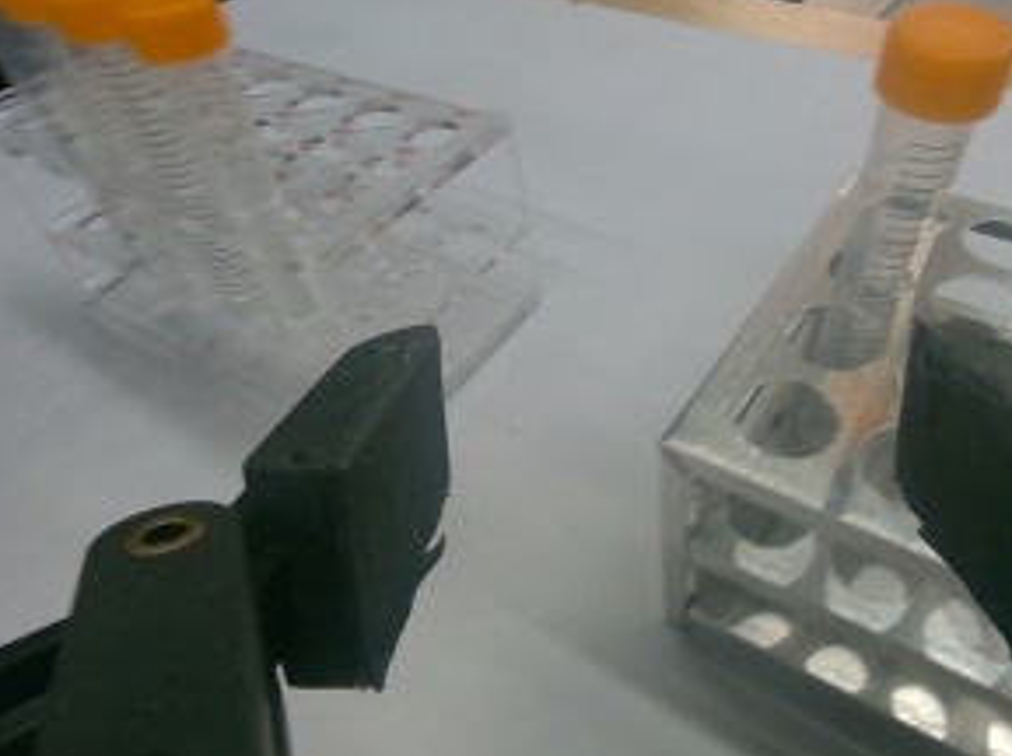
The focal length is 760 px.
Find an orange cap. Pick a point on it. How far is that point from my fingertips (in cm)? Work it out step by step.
Where the fingertips would meet: pixel (679, 428), depth: about 11.2 cm
Orange cap: pixel (950, 43), depth: about 12.0 cm
Forward = object depth - fingertip depth = 12.0 - 11.2 = 0.8 cm
Right of the fingertips: about 4.4 cm
Down from the fingertips: about -6.1 cm
Total distance = sqrt(forward^2 + right^2 + down^2) = sqrt(0.8^2 + 4.4^2 + (-6.1)^2) = 7.6 cm
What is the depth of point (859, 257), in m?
0.155
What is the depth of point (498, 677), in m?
0.183
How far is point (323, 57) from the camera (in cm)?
41.7
